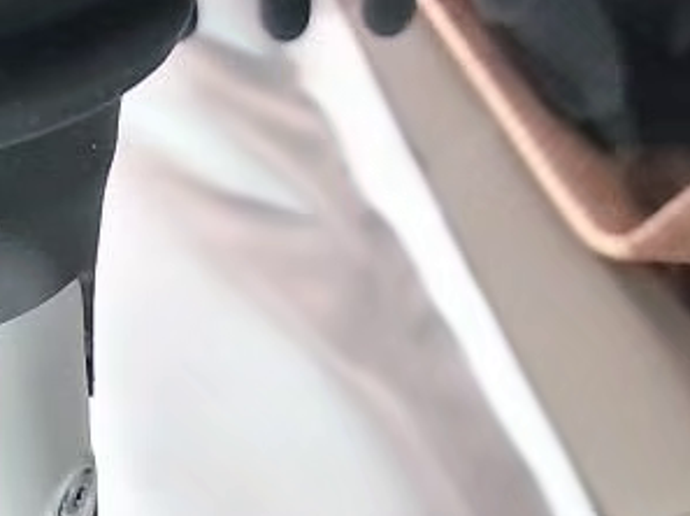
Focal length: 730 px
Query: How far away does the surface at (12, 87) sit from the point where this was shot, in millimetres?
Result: That's 52 millimetres.
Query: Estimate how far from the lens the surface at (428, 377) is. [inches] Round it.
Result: It's about 16 inches away.
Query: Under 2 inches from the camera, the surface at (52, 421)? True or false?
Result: False.
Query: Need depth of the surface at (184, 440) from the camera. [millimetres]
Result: Roughly 327 millimetres.
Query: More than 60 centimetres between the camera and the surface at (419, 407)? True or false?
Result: False.
